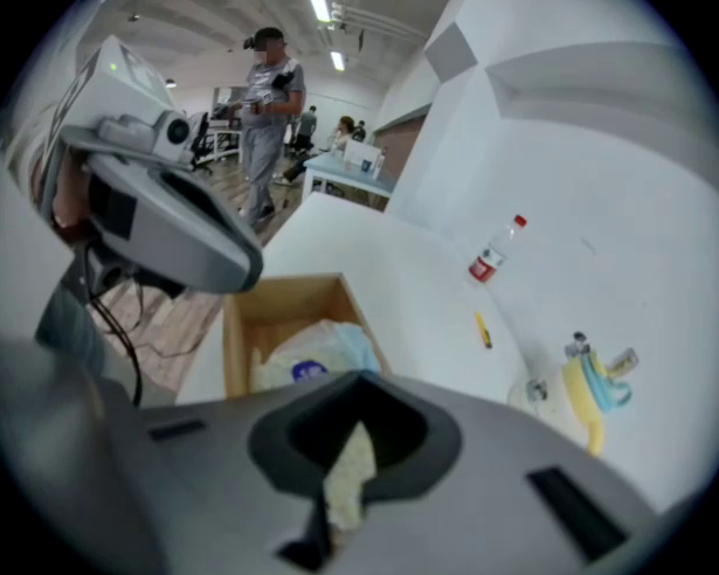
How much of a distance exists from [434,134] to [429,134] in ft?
0.225

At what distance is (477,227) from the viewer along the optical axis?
0.572 m

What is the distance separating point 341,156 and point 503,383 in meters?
2.057

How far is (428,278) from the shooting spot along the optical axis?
0.407 m

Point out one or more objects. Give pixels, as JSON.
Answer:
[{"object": "holder", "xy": [239, 326]}, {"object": "tissues", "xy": [315, 351]}]

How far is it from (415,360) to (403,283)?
0.544 feet

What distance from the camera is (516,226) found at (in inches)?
13.02

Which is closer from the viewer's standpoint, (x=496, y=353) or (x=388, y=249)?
(x=496, y=353)

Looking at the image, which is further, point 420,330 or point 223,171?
point 223,171

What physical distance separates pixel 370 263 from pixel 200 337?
1.041m

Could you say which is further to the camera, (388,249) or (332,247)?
(388,249)

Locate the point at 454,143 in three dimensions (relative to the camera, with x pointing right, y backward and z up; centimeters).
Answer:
(38.0, -53.7, 57.8)

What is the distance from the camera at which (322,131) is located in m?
4.036

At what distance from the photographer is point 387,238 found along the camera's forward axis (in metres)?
0.480

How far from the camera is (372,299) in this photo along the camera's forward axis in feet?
0.978

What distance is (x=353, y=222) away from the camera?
485mm

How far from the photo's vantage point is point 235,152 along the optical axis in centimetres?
337.0

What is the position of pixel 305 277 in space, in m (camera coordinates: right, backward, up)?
(-0.054, -0.173, 0.010)
